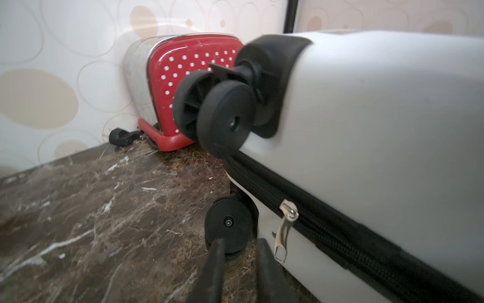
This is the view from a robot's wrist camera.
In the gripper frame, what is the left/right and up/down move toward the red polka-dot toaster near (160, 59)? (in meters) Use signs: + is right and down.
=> -0.133, -0.088
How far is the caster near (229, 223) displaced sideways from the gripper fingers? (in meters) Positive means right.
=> -0.013
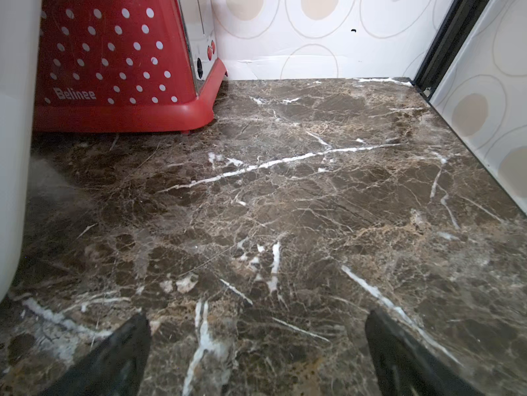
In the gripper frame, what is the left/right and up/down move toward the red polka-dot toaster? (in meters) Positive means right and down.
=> -0.130, -0.094
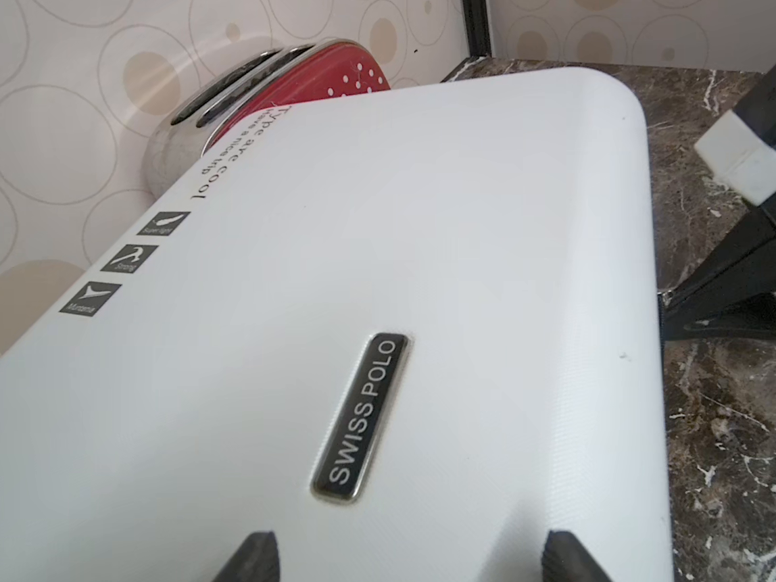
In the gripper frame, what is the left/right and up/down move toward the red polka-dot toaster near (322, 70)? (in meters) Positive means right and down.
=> -0.085, -0.071
